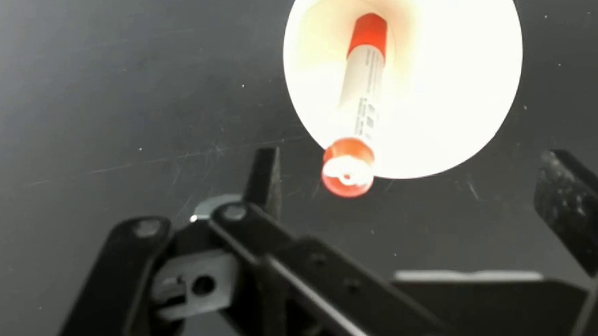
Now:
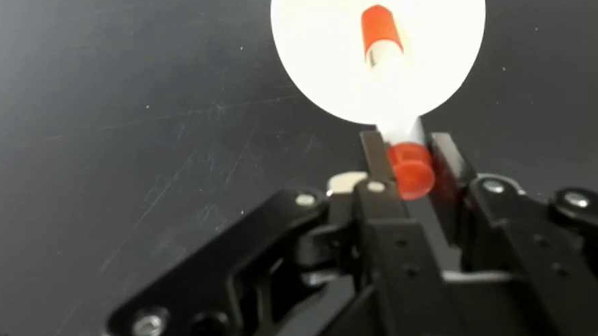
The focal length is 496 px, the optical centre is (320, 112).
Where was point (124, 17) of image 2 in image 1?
[115, 52]
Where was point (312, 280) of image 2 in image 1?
on the gripper
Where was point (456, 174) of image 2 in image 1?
on the gripper
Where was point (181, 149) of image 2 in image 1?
[176, 195]
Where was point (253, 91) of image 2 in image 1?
[255, 132]
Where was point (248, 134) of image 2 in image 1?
hidden
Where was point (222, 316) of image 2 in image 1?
on the gripper
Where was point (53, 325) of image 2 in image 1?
out of view
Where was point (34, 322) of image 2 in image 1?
out of view
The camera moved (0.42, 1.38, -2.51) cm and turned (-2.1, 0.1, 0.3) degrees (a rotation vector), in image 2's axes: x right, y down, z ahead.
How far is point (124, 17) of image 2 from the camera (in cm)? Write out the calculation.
In image 1: (115, 52)
Lens distortion: small
With the camera's turn undone = (115, 52) rotated by (2.1, -0.1, -0.3) degrees = (113, 34)
Disparity in y = 34 - 17 = 17 px
Pixels from centre = 34 - 112 = -78 px
Depth = (focal length * move down - pixels from centre * move ahead) / disparity = (496 * 1.38 - (-78) * (-2.51)) / 17 = (684.48 - 195.78) / 17 = 488.7 / 17 = 28.7 cm
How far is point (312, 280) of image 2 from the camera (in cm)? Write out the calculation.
In image 1: it moves with the camera, so can't triangulate
Depth ~ 12.2 cm
